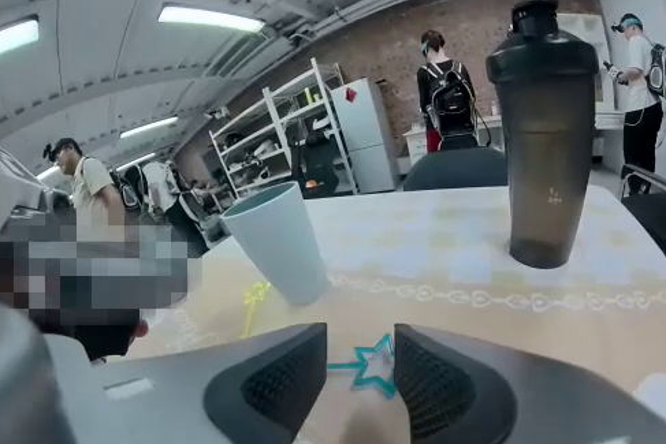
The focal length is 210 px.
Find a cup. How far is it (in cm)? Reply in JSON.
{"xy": [271, 227], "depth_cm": 16.6}
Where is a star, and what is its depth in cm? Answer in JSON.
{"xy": [363, 353], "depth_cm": 15.5}
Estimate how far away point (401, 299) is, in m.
0.197
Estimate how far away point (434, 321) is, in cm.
16.6
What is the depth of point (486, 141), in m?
2.245
